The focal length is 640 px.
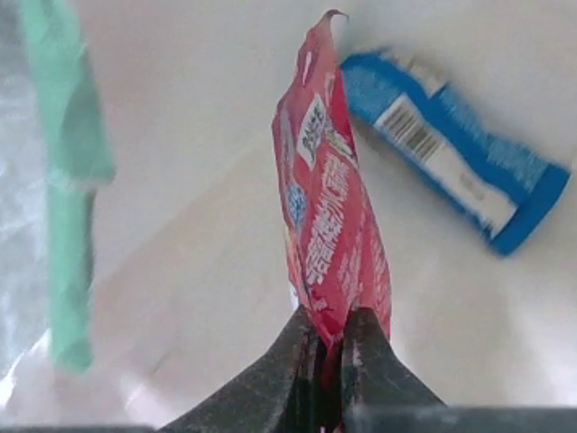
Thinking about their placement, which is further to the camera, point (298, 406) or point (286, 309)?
point (286, 309)

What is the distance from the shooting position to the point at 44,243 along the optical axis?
0.320 m

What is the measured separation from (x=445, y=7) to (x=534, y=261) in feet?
0.435

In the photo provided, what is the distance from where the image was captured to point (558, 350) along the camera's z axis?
0.939 ft

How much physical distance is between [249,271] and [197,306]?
2.9 cm

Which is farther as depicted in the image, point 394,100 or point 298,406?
point 394,100

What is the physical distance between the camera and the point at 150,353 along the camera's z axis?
0.295 m

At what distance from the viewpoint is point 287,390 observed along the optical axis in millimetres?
90

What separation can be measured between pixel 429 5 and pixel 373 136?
69mm

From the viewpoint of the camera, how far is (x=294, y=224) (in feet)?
0.406

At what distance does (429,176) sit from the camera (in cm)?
31.5

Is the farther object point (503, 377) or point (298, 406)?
point (503, 377)

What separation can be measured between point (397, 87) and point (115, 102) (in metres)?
0.150

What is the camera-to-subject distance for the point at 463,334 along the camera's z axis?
291 mm

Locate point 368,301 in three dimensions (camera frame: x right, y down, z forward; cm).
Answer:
(1.8, 1.9, 14.1)

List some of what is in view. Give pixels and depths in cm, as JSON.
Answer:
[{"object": "blue packet", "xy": [458, 150], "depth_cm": 31.6}, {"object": "red snack packet", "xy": [329, 205], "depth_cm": 13.0}]

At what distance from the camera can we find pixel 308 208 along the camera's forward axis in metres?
0.125

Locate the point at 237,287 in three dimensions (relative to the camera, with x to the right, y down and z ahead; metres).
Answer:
(-0.024, 0.034, 0.306)
